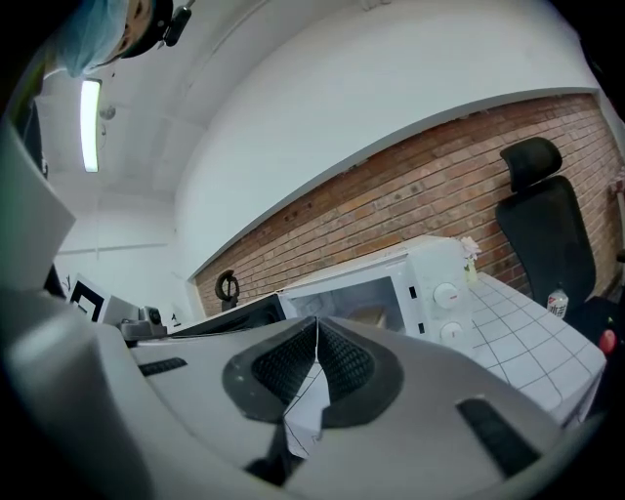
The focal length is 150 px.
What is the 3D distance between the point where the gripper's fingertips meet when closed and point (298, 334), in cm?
2.3

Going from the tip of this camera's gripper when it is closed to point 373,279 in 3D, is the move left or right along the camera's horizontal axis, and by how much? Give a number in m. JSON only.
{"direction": "right", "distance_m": 0.121}

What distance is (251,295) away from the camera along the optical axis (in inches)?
49.37

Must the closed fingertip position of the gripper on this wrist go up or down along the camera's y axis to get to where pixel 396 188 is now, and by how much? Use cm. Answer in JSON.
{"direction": "up", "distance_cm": 32.6}

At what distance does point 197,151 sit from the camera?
1.407m

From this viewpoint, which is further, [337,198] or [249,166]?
[249,166]

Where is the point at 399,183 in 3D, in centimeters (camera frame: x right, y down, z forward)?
(39.4, -30.0, 60.3)

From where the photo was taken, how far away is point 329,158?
2.046 feet

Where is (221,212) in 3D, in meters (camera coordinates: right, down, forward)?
(-0.806, -0.298, 1.117)

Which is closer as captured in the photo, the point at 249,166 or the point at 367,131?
the point at 367,131

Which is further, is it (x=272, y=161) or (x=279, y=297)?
(x=272, y=161)

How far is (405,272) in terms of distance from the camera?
0.801 feet

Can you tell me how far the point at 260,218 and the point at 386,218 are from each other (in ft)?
2.453

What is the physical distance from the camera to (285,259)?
3.256 ft

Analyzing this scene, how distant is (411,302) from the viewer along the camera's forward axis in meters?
0.241

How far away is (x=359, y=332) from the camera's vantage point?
80 millimetres

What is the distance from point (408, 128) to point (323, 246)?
2.338ft

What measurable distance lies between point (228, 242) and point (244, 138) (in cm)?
84.6

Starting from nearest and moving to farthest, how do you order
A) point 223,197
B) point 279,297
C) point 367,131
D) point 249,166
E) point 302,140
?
point 279,297
point 367,131
point 302,140
point 249,166
point 223,197

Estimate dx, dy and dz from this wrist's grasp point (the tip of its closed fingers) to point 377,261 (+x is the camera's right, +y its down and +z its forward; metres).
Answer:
(0.126, -0.026, 0.165)

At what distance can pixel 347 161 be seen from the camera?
620 mm

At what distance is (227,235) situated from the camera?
1109 mm

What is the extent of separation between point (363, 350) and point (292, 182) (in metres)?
0.793

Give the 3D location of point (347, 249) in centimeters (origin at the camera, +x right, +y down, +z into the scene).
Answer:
(16.6, 1.2, 76.5)

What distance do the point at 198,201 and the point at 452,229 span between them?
214.3 centimetres

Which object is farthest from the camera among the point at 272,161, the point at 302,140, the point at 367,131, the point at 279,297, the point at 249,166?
the point at 249,166

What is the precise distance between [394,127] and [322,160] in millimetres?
349
